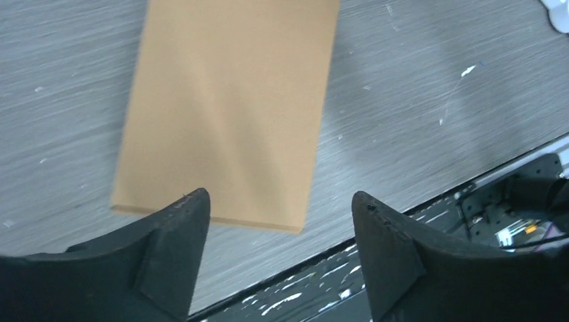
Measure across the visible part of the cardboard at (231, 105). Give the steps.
Actual size ≈ 18.2 cm
Endpoints: (131, 90), (320, 119)
Size in the image = √((320 − 131)² + (119 − 90)²) = 191 px
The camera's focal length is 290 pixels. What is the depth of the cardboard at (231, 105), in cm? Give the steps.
Depth = focal length × actual size / size in the image = 290 × 18.2 / 191 = 27.6 cm
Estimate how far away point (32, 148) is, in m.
0.293
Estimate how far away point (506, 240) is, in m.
0.432
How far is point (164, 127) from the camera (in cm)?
26.9
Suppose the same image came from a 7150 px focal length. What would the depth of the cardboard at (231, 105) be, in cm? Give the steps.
Depth = focal length × actual size / size in the image = 7150 × 18.2 / 191 = 681.3 cm
